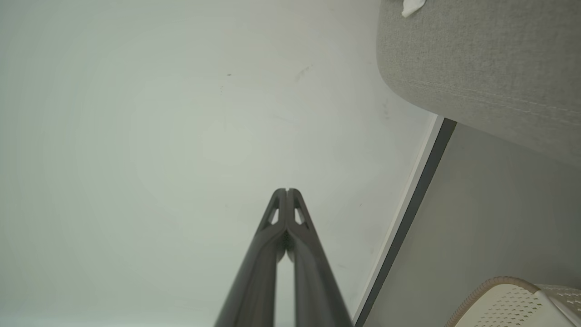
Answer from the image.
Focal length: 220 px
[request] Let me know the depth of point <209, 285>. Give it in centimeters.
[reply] 81.8
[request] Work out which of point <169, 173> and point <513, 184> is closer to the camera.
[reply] point <513, 184>
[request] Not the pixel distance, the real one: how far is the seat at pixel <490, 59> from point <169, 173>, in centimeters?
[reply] 65.2
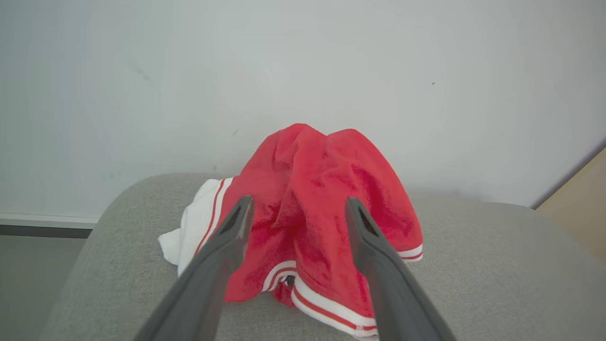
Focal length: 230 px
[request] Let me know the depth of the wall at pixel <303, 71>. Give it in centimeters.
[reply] 38.0
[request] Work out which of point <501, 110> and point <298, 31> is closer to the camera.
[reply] point <298, 31>
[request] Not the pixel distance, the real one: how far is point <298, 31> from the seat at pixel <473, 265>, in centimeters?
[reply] 42.2
